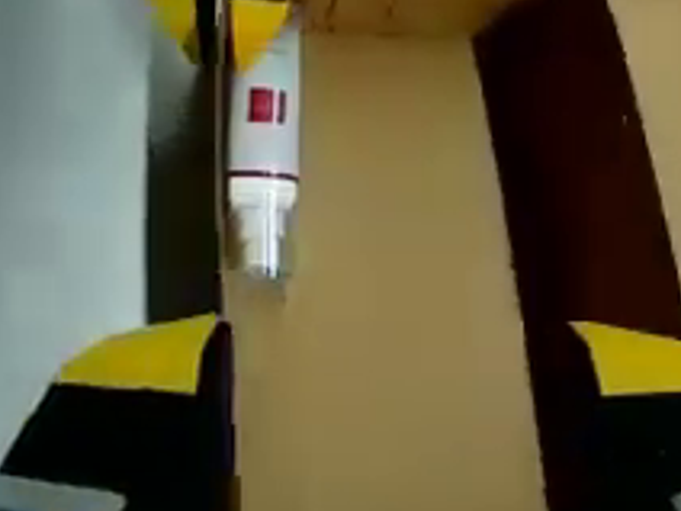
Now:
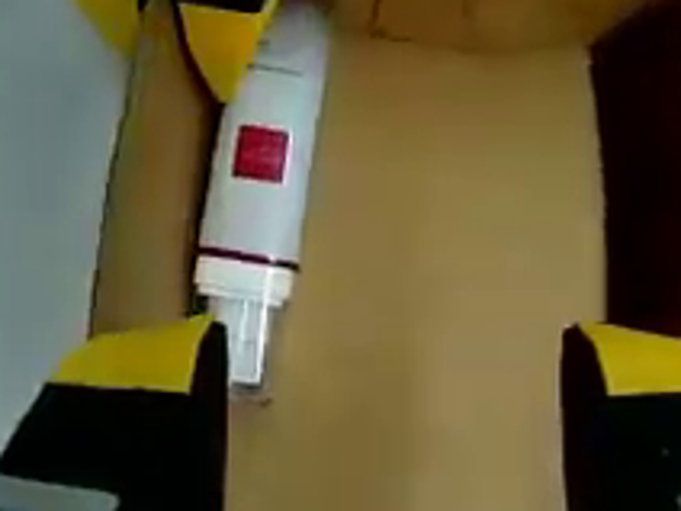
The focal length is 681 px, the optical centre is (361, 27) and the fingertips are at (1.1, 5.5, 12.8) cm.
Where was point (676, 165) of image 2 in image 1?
[542, 120]
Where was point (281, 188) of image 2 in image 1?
[281, 128]
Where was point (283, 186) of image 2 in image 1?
[282, 127]
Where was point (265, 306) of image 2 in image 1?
[279, 212]
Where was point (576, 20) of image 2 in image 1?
[464, 19]
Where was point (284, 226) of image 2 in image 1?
[285, 155]
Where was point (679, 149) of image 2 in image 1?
[543, 108]
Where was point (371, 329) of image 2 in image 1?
[345, 243]
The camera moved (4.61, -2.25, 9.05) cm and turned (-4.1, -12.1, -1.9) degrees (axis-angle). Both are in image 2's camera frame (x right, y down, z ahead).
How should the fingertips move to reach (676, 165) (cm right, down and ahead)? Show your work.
In image 1: (542, 120)
Lens distortion: too large to triangulate
Depth ≈ 19.9 cm
Right of the camera ≈ 10.1 cm
Down from the camera ≈ 4.4 cm
From the fingertips = (right, down, depth) − fingertips = (10.1, 4.4, 19.9) − (1.1, 5.5, 12.8) = (9.0, -1.1, 7.1) cm
Between the fingers? no
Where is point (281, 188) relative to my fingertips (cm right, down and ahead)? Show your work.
In image 1: (281, 128)
Lens distortion: small
Without the rotation = (281, 128) rotated by (4.1, 12.1, 1.9) degrees = (423, 78)
Parallax in x = 423 − 281 = 142 px
Pixels from centre = 423 − 361 = 62 px
Depth = (focal length × move right − pixels from centre × move ahead) ÷ parallax = (681 × 4.61 − 62 × 9.05) ÷ 142 = (3139.41 − 561.1) ÷ 142 = 2578.31 ÷ 142 = 18.2 cm
Right of the camera = (x − centre x) × depth ÷ focal length = (281 − 361) × 18.2 ÷ 681 = -2.1 cm
Down from the camera = (y − centre y) × depth ÷ focal length = (188 − 27) × 18.2 ÷ 681 = 4.3 cm
From the fingertips = (right, down, depth) − fingertips = (-2.1, 4.3, 18.2) − (1.1, 5.5, 12.8) = (-3.2, -1.2, 5.4) cm
Between the fingers? no
